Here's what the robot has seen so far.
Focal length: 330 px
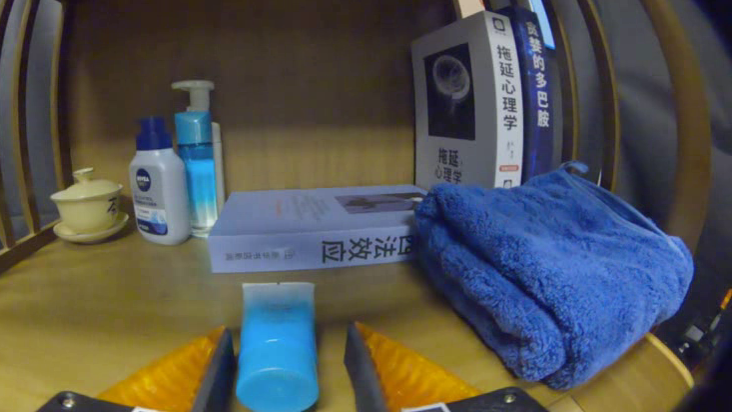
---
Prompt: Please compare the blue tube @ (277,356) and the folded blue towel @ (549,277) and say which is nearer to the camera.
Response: the blue tube

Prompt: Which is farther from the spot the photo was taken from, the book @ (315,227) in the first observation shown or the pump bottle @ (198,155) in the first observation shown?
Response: the pump bottle

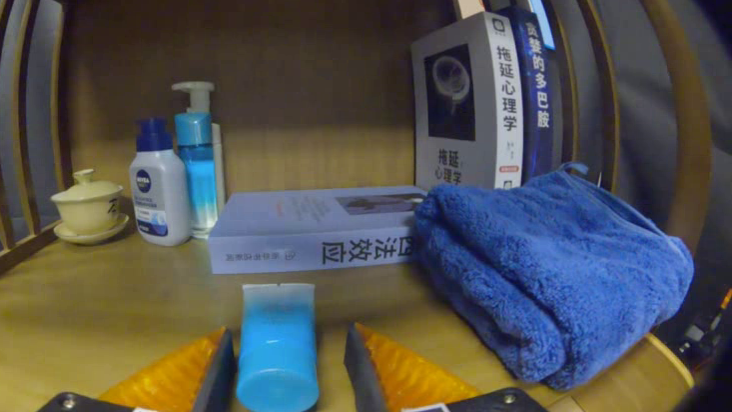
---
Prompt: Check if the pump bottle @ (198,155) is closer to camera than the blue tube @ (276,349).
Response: no

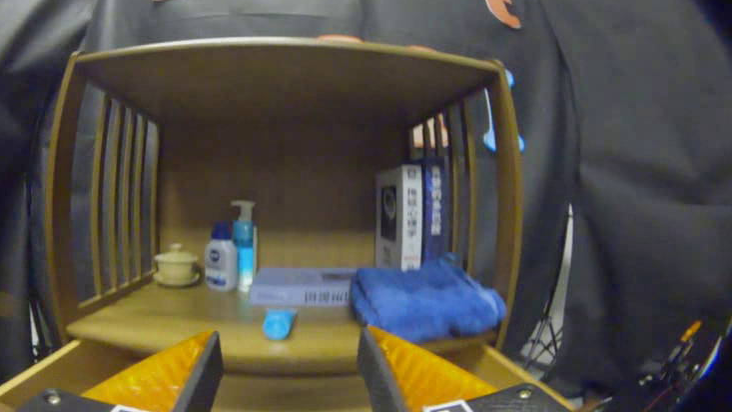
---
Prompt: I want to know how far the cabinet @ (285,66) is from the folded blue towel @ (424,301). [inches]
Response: ~14.6 inches

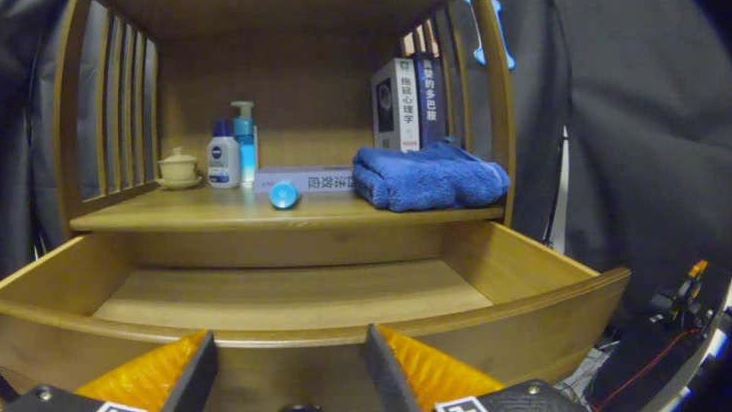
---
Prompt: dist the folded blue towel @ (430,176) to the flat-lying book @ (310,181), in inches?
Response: ~8.8 inches

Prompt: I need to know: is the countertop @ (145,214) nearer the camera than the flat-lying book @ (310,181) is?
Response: yes

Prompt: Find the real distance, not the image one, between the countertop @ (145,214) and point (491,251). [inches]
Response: ~16.5 inches

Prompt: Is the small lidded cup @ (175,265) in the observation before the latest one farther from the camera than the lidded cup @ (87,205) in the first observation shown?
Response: yes

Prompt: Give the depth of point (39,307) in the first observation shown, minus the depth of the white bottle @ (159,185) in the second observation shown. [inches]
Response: -5.2 inches

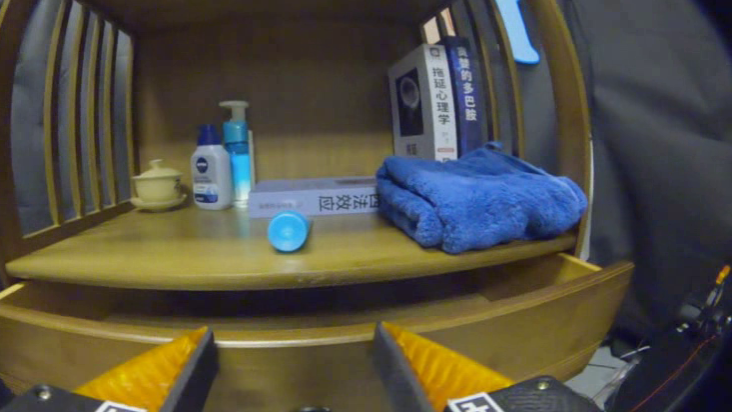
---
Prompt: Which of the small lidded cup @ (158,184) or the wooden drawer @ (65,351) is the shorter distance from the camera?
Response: the wooden drawer

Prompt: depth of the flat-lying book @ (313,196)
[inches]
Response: ~15.3 inches

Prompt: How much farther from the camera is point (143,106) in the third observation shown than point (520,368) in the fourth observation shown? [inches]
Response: 10.5 inches

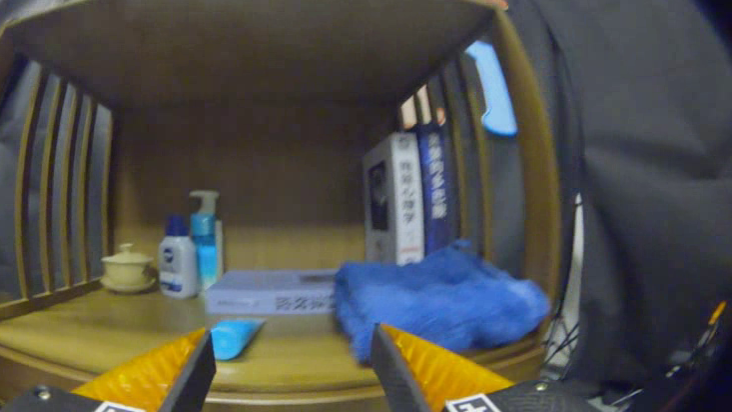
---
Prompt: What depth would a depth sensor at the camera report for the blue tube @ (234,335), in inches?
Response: ~8.5 inches

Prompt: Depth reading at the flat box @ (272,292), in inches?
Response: ~14.2 inches

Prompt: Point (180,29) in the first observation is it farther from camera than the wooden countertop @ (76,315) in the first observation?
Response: yes

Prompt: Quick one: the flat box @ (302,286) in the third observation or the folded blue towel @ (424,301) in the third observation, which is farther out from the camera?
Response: the flat box

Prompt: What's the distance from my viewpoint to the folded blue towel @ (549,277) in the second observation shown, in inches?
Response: ~4.8 inches

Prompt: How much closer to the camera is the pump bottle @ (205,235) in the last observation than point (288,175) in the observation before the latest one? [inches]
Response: 4.1 inches

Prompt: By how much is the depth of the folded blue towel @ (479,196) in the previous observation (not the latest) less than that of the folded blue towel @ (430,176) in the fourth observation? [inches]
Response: 4.5 inches

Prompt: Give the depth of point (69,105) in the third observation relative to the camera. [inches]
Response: ~9.9 inches

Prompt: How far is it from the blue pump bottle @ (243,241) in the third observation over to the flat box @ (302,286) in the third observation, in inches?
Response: ~6.3 inches

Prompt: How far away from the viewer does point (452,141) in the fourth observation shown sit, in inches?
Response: ~19.5 inches

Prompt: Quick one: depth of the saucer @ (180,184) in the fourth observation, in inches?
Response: ~20.4 inches

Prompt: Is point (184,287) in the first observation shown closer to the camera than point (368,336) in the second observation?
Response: no

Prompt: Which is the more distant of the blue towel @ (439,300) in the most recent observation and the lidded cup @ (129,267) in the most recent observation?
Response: the lidded cup

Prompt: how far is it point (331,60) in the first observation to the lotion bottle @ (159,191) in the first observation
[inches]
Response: ~10.4 inches

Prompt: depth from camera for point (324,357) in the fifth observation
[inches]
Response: ~5.7 inches

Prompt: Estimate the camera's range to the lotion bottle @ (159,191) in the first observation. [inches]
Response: ~10.2 inches

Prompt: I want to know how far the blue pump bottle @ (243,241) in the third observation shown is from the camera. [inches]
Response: ~22.1 inches

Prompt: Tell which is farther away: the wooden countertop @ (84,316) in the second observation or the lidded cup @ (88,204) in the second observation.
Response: the lidded cup

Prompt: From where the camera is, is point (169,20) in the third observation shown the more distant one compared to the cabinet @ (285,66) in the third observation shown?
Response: yes

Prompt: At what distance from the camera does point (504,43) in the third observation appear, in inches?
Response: ~35.9 inches

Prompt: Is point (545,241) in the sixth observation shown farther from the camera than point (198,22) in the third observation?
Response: no

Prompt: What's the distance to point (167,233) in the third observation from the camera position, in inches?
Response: ~22.9 inches

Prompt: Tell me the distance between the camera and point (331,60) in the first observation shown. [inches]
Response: ~14.3 inches

